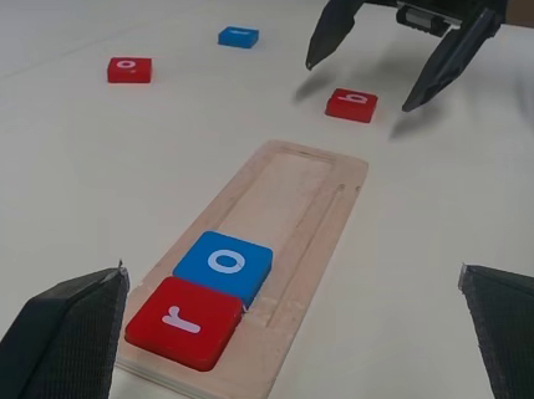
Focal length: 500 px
Q: Which way must the camera pan, right or left, for the red square tile at x=186, y=323 to arrive at the middle of the frame?
A. left
B. right
A: A
Q: Would rotating the camera to the right push the red square tile at x=186, y=323 further from the centre of view?
A. yes
B. no
A: A
